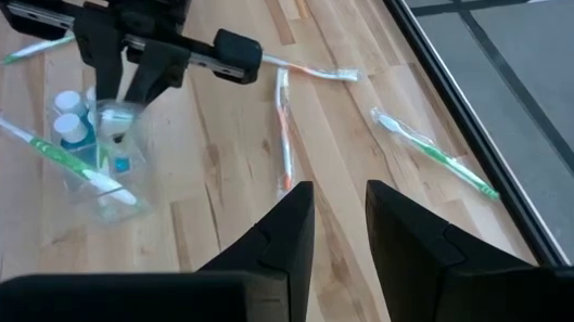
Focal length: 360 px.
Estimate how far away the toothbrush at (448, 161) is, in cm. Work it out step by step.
Actual size: about 20.0 cm
Opposite edges: (371, 109), (498, 195)
Size in pixels = sqrt((498 - 371)^2 + (195 - 109)^2) = 153 px
Depth = focal length * actual size / size in pixels = 360 * 20.0 / 153 = 47.1 cm
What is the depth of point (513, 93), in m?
1.711
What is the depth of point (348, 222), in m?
0.425
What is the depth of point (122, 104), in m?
0.255
